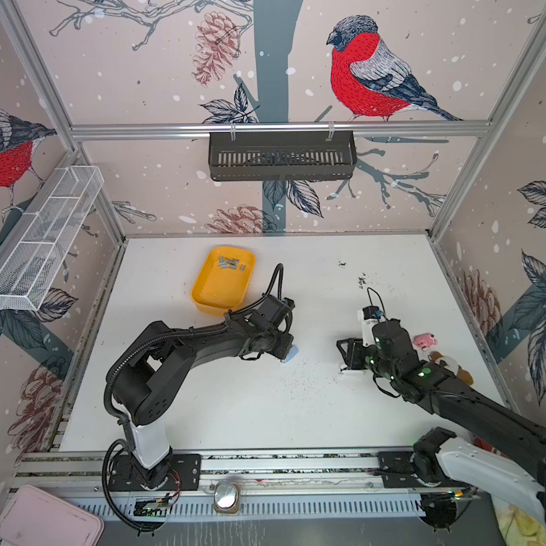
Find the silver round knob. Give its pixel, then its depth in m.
(226, 492), 0.630 m
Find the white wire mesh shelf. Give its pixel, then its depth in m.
(43, 235), 0.801 m
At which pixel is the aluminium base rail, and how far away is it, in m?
(369, 483), 0.732 m
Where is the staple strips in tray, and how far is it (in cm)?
(224, 262), 114.7 cm
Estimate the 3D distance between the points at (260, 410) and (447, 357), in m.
0.531
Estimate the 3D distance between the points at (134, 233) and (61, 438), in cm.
71.6
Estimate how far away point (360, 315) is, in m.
0.790
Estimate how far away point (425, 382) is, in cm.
60.3
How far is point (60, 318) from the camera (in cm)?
93.7
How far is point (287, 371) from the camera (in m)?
0.902
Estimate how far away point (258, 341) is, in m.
0.689
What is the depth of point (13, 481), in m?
0.747
